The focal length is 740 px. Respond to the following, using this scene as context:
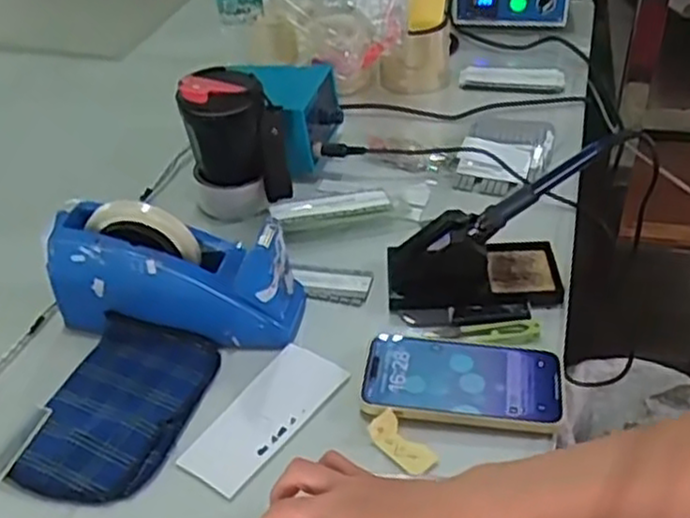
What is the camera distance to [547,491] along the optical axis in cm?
45.4

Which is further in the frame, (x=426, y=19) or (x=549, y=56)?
(x=549, y=56)

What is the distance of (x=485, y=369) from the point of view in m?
0.615

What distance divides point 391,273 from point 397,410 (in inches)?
6.31

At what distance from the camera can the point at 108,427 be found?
0.599 metres

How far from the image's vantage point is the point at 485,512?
1.493 feet

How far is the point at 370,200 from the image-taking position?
0.798 metres

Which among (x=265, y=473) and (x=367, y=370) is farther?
(x=367, y=370)

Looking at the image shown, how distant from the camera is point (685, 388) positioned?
1033 millimetres

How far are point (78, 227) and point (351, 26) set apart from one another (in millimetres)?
451

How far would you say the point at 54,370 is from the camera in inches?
25.67

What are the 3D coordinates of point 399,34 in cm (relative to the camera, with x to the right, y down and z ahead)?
(6.9, -28.1, 92.9)

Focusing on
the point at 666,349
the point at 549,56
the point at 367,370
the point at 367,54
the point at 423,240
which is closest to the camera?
the point at 367,370

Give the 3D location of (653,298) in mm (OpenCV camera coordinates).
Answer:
(634, 82, 1500)

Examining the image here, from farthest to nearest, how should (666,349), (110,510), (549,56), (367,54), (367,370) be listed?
(666,349)
(549,56)
(367,54)
(367,370)
(110,510)

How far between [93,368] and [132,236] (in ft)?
0.396

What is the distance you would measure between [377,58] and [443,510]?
25.67 inches

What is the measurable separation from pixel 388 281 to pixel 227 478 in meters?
0.241

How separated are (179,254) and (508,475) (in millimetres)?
337

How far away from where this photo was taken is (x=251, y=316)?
65.4cm

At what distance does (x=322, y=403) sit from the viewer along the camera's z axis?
0.611m

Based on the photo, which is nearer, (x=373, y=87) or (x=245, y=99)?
(x=245, y=99)

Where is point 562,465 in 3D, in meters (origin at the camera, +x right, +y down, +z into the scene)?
(0.137, 0.131, 0.465)
